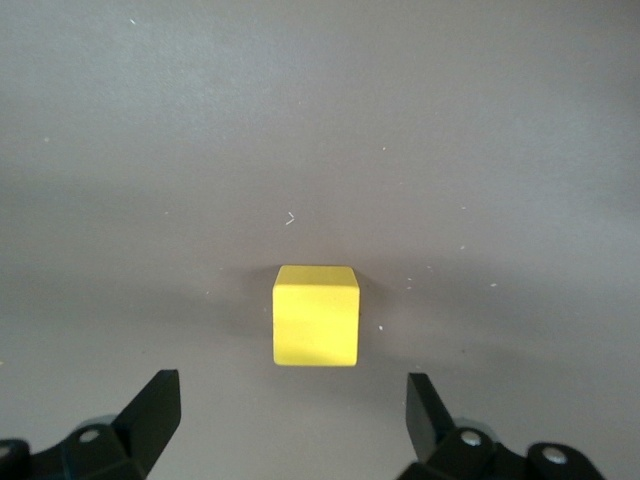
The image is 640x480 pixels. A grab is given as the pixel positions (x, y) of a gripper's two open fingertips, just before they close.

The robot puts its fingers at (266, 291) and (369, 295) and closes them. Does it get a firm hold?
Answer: Yes

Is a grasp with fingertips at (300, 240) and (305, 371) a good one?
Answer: Yes

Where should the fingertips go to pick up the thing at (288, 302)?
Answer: [[264, 308], [372, 309]]

